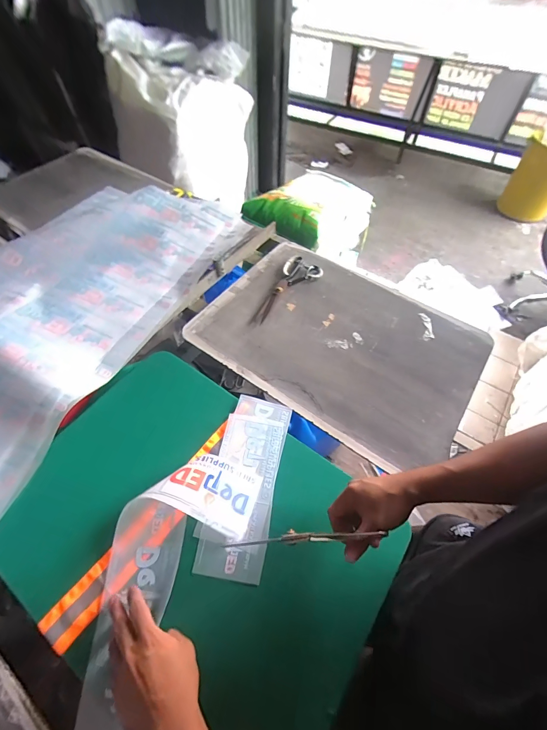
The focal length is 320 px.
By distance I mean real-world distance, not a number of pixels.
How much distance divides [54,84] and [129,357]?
186.6 cm

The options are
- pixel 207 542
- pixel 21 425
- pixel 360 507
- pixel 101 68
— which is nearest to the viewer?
pixel 360 507

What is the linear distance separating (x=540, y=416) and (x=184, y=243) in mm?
1392

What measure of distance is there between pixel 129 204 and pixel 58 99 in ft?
4.80

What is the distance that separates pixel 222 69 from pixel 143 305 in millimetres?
1401

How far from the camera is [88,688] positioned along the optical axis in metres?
0.39

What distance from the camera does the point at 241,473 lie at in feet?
1.67

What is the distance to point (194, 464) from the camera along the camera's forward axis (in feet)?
1.64

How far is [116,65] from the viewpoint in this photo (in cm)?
137.5

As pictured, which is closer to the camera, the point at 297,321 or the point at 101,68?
the point at 297,321

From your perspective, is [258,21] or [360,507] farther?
[258,21]

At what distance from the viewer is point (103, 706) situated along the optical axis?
0.38 metres

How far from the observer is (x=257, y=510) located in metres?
0.51

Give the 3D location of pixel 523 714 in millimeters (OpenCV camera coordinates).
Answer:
(159, 222, 206)

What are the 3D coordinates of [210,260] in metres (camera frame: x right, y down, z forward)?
(-0.150, -0.247, 0.767)

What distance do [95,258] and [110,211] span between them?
0.14m

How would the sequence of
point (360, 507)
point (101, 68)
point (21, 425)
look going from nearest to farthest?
point (360, 507)
point (21, 425)
point (101, 68)

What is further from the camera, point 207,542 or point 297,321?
point 297,321

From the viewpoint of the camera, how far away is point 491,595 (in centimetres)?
27.9

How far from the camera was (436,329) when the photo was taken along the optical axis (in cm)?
71.4

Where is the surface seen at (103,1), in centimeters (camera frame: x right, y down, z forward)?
(-71.5, -152.4, 136.1)

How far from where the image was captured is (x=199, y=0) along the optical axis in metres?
1.41

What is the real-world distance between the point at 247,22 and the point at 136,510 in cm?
196.3
